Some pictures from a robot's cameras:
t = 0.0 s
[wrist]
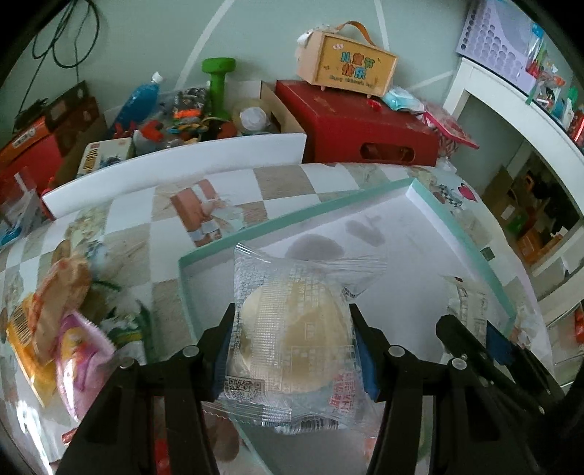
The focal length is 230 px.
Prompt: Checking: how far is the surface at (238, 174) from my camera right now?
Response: 0.252 metres

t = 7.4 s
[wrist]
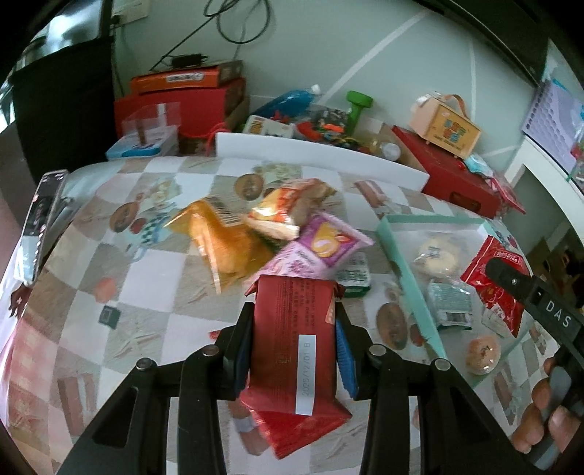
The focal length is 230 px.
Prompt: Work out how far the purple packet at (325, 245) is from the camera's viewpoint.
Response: 0.185 metres

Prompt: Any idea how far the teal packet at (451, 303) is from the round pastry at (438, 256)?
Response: 0.056 metres

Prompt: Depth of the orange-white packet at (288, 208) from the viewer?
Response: 0.186 metres

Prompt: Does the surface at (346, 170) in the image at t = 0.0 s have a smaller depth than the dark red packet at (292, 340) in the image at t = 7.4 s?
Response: no

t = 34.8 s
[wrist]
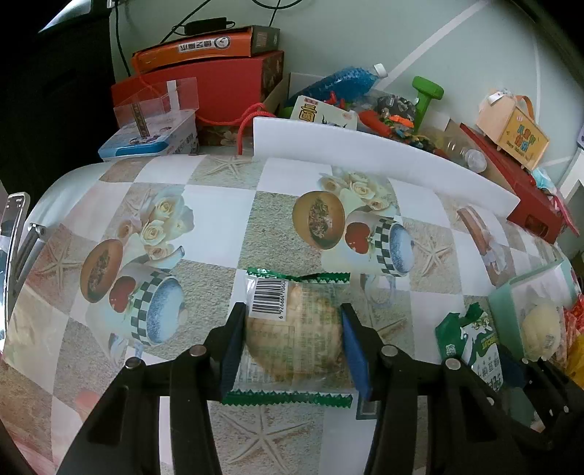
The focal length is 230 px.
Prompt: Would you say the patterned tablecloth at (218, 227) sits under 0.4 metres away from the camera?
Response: yes

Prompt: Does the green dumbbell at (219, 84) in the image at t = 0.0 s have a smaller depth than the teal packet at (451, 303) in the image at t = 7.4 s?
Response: no

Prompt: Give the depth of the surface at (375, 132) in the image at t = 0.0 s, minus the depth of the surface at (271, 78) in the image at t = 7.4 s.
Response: -0.137 metres

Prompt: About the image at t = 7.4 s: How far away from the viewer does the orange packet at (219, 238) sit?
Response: 0.187 metres

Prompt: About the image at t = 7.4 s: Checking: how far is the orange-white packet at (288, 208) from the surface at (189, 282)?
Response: 0.115 metres

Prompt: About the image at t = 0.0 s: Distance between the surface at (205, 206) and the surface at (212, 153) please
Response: 0.077 metres

